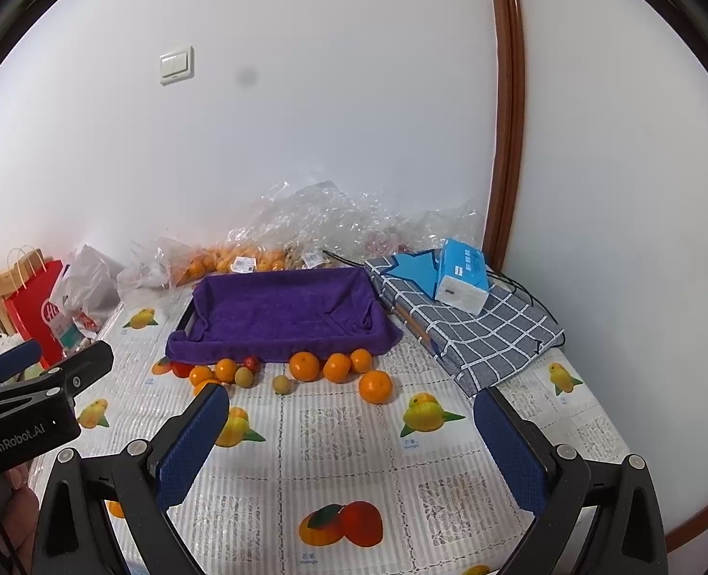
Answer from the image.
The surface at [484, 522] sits 8.1 in from the camera.
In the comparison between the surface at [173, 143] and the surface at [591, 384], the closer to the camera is the surface at [591, 384].
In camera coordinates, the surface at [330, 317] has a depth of 19.2 in.
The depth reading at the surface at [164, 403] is 12.9 in.
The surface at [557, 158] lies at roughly 19.2 in from the camera.
